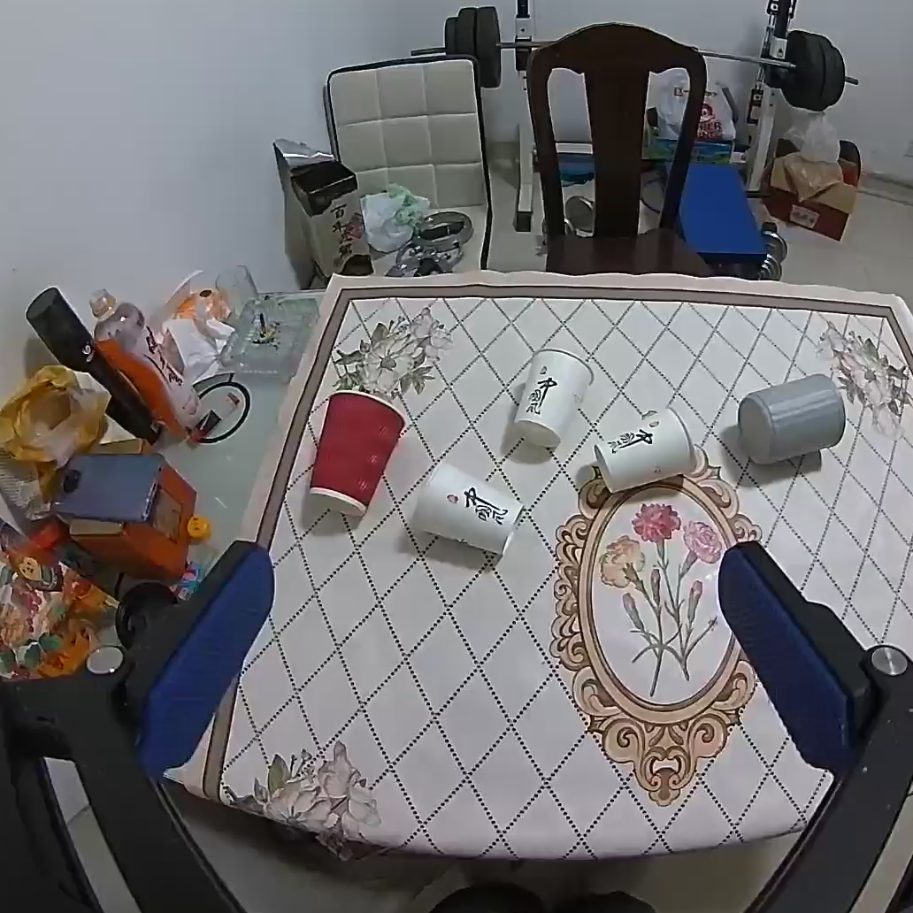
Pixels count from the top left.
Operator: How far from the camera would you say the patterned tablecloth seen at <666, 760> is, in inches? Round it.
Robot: It's 15 inches away.
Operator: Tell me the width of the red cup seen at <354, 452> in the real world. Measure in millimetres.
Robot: Looks like 75 millimetres.
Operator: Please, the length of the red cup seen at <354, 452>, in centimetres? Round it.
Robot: 12 centimetres end to end.
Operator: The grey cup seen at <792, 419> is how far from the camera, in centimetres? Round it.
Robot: I'd estimate 49 centimetres.
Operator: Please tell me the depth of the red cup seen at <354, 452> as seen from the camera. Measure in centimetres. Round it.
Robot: I'd estimate 53 centimetres.
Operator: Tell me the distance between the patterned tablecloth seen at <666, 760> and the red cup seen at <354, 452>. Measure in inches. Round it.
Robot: Roughly 16 inches.
